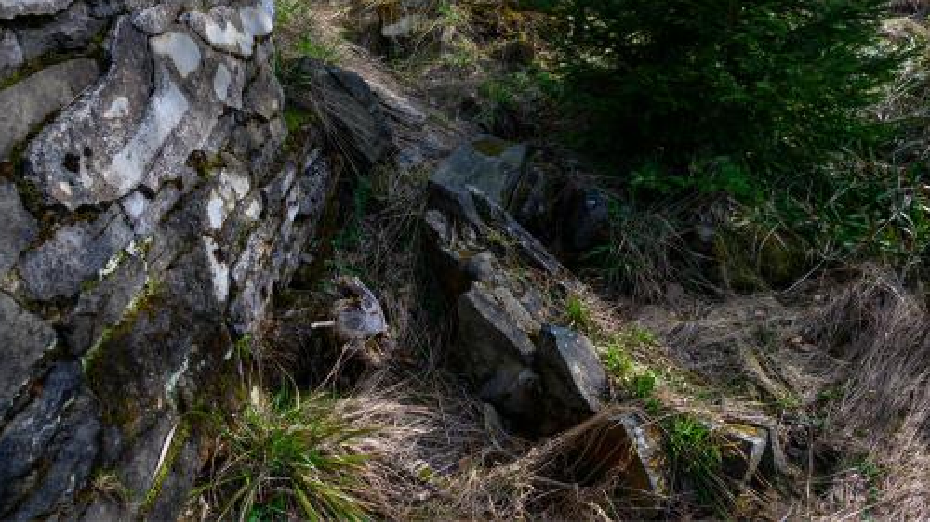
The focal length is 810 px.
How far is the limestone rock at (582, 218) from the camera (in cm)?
357.6
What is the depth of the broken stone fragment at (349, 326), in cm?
280.9
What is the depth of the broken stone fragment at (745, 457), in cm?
257.2
